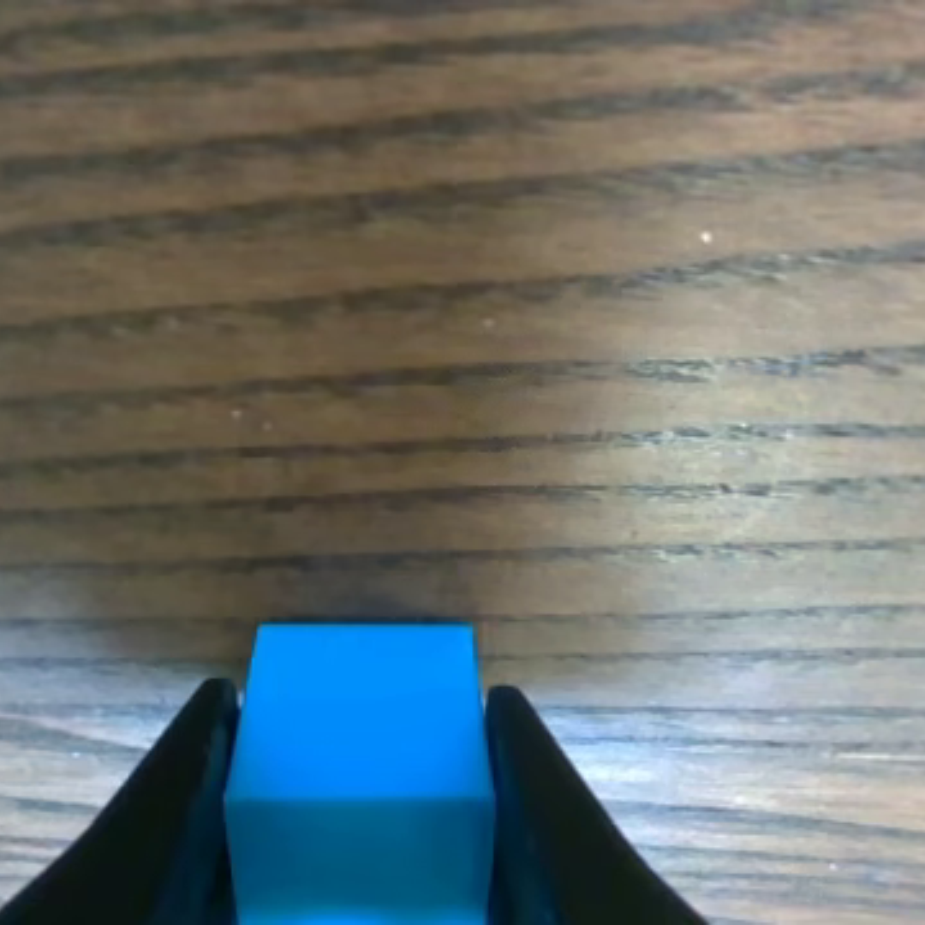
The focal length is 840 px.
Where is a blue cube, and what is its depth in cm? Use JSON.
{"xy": [361, 787], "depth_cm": 7.8}
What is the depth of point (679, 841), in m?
0.118
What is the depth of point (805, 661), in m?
0.104
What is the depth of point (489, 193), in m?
0.082
